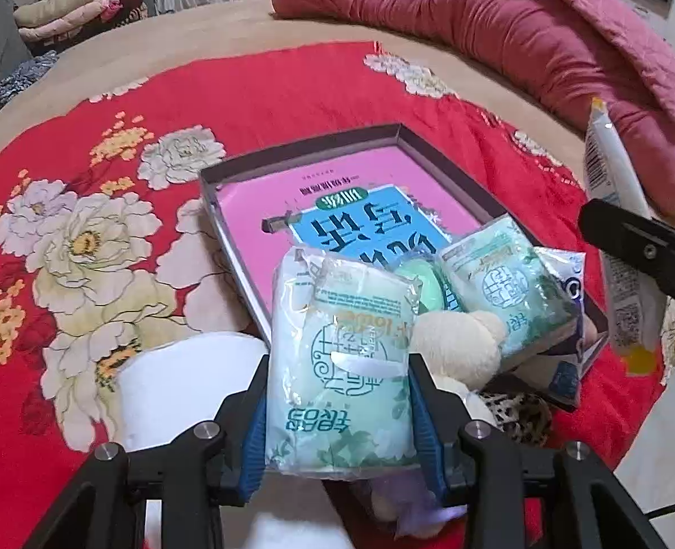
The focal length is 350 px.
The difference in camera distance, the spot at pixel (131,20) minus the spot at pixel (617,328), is 1.065 metres.
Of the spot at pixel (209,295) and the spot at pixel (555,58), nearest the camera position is the spot at pixel (209,295).
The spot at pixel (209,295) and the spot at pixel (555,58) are 0.677 metres apart.
